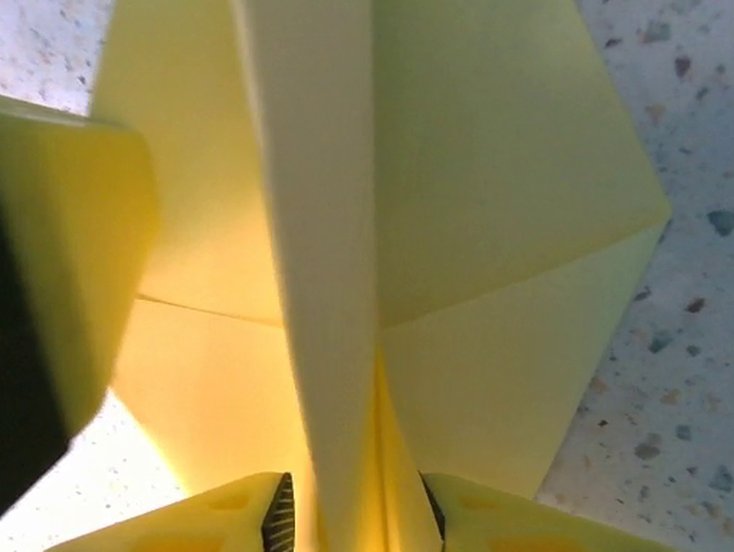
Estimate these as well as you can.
Operator: Using depth, how far is the point at (465, 167) from the point at (328, 69)? I need it in m.
Robot: 0.029 m
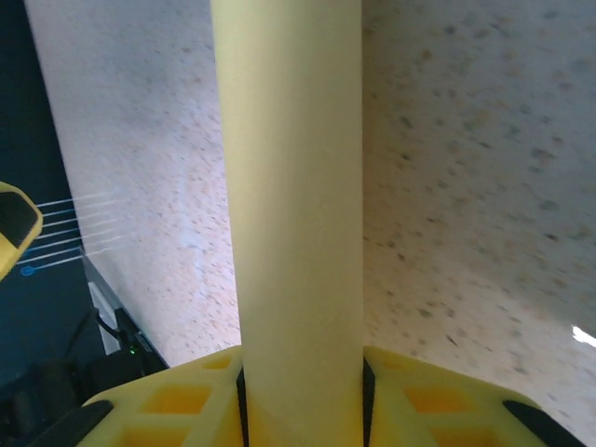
Operator: Using depth, how far is the point at (138, 275) from the point at (502, 315)? I need it in m.
Robot: 0.388 m
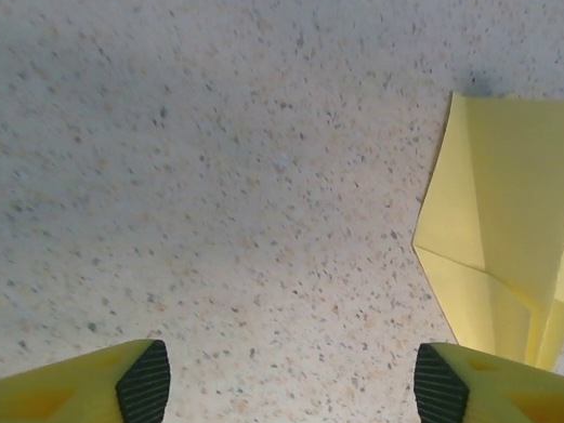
Operator: Using depth, how far is the point at (367, 351) from the point at (399, 352)? I need it in m.
Robot: 0.019 m
